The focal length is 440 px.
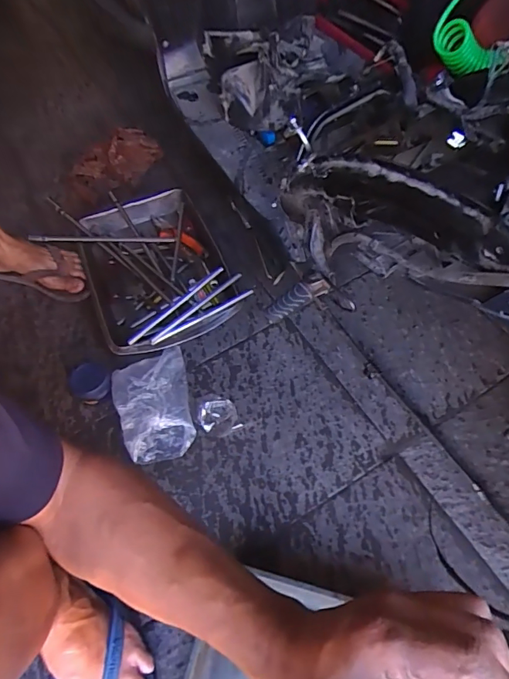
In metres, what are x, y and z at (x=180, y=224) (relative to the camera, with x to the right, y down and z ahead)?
(-0.150, -0.233, 0.905)

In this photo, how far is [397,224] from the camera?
534 mm

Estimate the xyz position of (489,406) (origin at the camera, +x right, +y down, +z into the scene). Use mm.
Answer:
(372, 106, 704)

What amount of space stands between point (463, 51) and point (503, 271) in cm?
58.1

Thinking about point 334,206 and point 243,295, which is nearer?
point 334,206

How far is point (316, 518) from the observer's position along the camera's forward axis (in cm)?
63.5

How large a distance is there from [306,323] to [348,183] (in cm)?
29.8

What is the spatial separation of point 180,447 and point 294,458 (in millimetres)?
179

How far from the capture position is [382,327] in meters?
0.787

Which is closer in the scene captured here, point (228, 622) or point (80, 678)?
point (228, 622)

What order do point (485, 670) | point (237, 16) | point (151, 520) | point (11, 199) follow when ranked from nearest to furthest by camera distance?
point (485, 670) < point (151, 520) < point (237, 16) < point (11, 199)

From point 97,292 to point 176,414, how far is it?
30.6 centimetres

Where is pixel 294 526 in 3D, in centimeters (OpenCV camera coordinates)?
(5.6, 26.6, 63.1)

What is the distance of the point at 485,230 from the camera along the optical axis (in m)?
0.415

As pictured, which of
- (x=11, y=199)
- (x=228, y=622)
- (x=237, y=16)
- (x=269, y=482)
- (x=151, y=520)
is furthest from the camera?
(x=11, y=199)

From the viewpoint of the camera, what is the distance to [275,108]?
814mm

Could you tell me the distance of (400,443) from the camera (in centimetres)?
68.6

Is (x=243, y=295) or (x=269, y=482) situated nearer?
(x=269, y=482)

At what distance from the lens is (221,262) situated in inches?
33.31

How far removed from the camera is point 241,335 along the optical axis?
79.4 cm

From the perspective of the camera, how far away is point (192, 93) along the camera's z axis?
904mm

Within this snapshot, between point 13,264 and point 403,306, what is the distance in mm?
718

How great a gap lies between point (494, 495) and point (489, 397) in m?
0.153
